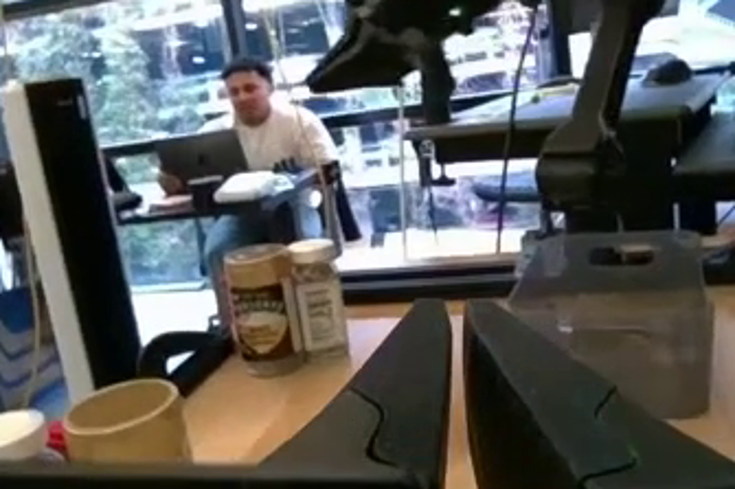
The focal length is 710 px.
1. How far is the white lid at 7,433 laterally from where the fingertips are?
(A) left 196 mm (B) right 196 mm
(A)
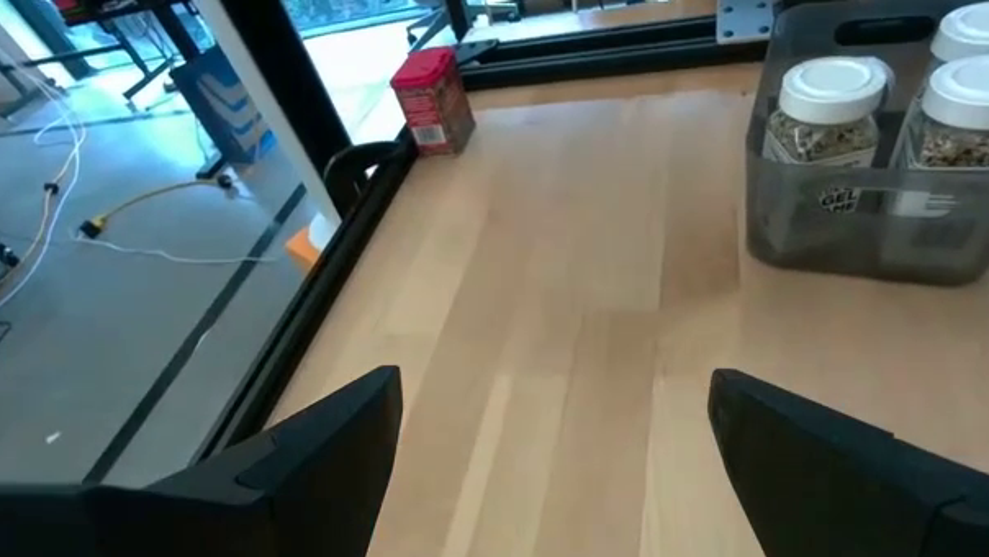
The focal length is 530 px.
2. How far is the white barcode label at 428,133 laterally from where the fingertips are?
(A) right 73 mm (B) left 73 mm
(B)
